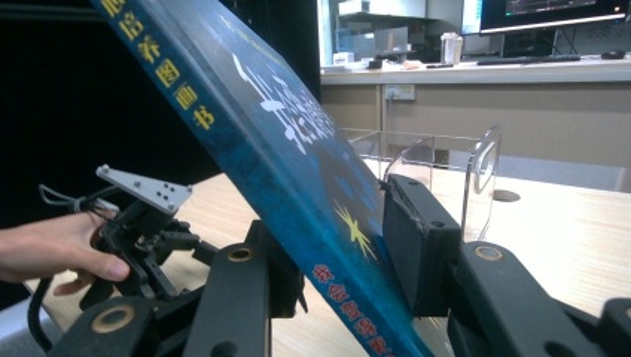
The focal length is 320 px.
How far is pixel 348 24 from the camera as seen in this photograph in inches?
158.81

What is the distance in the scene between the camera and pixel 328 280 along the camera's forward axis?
66mm

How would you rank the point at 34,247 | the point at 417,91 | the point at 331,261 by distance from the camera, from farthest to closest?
the point at 417,91
the point at 34,247
the point at 331,261

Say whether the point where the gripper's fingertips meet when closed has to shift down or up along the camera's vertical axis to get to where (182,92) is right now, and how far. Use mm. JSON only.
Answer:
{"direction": "up", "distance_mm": 23}

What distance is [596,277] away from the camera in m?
0.335

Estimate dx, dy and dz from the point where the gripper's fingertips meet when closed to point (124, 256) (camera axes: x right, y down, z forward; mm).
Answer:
(-180, 64, 177)

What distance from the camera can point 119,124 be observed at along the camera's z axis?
123.5 centimetres

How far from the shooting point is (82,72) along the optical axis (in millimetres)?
1107

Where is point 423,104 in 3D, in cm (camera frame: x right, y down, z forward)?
(57.4, -39.0, 171.0)

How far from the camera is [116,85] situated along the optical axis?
121.0 cm

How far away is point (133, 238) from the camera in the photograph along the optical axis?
30.8 centimetres

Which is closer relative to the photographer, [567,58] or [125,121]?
[125,121]

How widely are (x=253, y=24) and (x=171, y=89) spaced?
169.1 centimetres

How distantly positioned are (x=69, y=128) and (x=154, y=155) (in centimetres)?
32.8

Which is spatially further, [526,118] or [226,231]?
[526,118]

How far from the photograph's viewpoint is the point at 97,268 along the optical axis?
27.9 centimetres

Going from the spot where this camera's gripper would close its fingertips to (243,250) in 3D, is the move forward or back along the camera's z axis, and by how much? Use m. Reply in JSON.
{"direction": "back", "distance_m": 0.041}

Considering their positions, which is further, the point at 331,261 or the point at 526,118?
the point at 526,118

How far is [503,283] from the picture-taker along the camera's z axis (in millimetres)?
61

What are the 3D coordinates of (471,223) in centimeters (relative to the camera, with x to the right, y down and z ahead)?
(15.9, 4.6, 32.9)

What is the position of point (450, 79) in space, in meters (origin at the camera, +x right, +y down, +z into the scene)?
(0.661, -0.484, 1.574)

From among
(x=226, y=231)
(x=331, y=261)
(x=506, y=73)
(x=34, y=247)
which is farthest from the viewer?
(x=506, y=73)

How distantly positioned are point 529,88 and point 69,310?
1.704 metres

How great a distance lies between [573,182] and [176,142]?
204.7cm

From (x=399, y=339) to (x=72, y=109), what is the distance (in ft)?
4.425

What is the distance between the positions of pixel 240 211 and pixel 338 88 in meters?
1.573

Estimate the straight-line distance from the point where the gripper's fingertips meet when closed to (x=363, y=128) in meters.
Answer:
1.905
